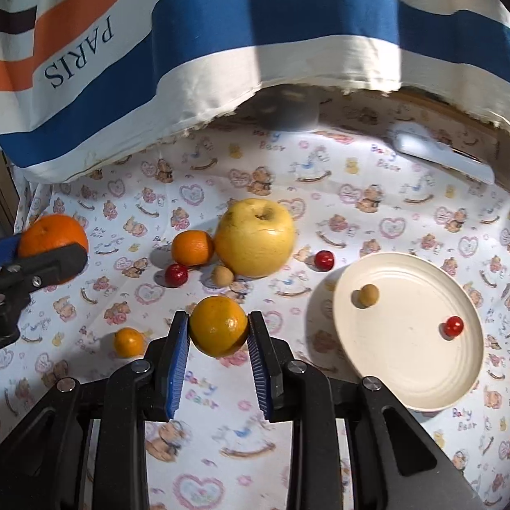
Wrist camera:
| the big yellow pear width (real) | 82 millimetres |
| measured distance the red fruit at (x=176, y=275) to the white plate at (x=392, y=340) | 239 millimetres |
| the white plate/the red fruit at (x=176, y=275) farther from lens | the red fruit |
